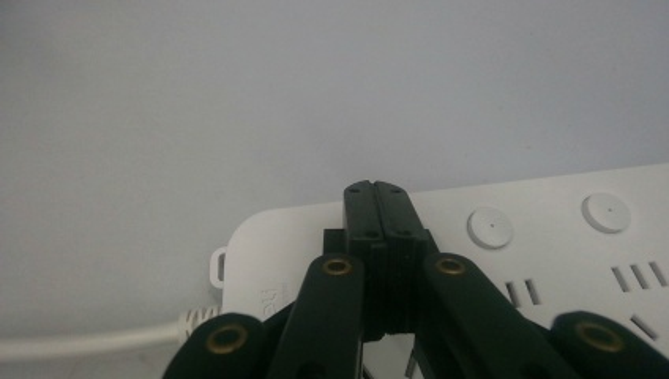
Point (374, 247) — depth (cm)?
=> 7.0 cm.
How far from the camera would you say point (358, 86) is (cm)?
=> Estimated at 18.6 cm.
depth from camera for point (429, 153)
Report lengths in cm.
=> I'd estimate 16.6 cm.
Work out whether point (587, 321) or point (93, 296) is the more distant one.
=> It would be point (93, 296).
Camera-to-point (639, 281) range (cm)?
=> Roughly 10.7 cm from the viewpoint.
Need depth of point (423, 84) from the camera. Report lengths in cm.
=> The depth is 18.8 cm.
